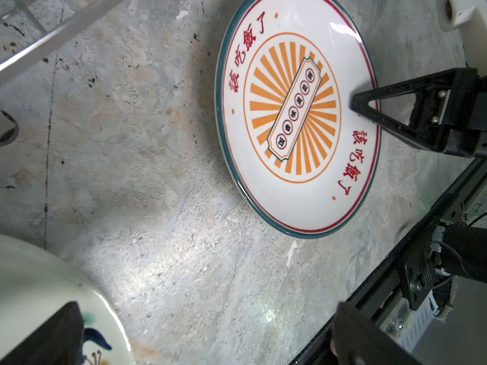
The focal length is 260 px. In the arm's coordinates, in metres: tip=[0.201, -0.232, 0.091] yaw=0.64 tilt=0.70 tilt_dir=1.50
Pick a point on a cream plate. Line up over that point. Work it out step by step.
Cream plate: at (299, 145)
Spot straight below the gripper: (139, 254)
Offset right in the picture: about 0.142 m
Offset up in the picture: about 0.073 m
Picture right, in the arm's axes = (cos(yaw), sin(yaw)) = (cos(0.64), sin(0.64)) = (0.802, 0.597)
Picture up, in the arm's axes = (-sin(yaw), cos(yaw)) = (-0.597, 0.802)
Move = offset right * picture right + offset up * picture up = 0.142 * (0.802, 0.597) + 0.073 * (-0.597, 0.802) = (0.070, 0.143) m
New position = tip + move = (0.201, -0.232) + (0.070, 0.143) = (0.271, -0.089) m
Distance to move = sqrt(0.070^2 + 0.143^2) = 0.159 m
Lined up before moving (within 0.02 m)? 0.159 >= 0.02, so no
